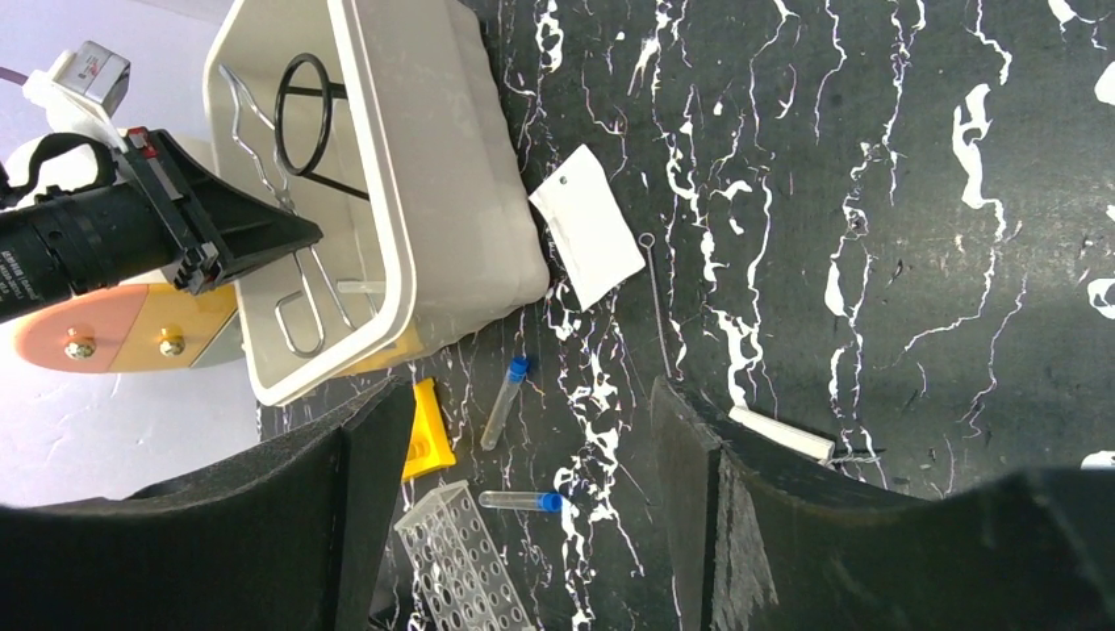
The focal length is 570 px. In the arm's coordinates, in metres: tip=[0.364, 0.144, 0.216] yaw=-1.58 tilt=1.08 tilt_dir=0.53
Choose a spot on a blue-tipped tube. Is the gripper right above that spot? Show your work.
Blue-tipped tube: pixel (517, 500)
Where the gripper would land: (803, 351)
Error right in the image ≈ -0.215 m
Error up in the image ≈ -0.124 m
Image right, in the arm's axes = (cos(yaw), sin(yaw)) = (cos(-1.58), sin(-1.58)) = (-0.009, -1.000)
Image up, in the arm's axes = (-sin(yaw), cos(yaw)) = (1.000, -0.009)
Move = error right × image right + error up × image up = -0.215 × (-0.009, -1.000) + (-0.124) × (1.000, -0.009) = (-0.122, 0.216) m
Goal = tip + move = (0.364, 0.144) + (-0.122, 0.216) = (0.242, 0.360) m
Length of the move = √((-0.122)² + 0.216²) = 0.248 m
Lined up (within 0.02 m)? 0.248 ≥ 0.02, so no
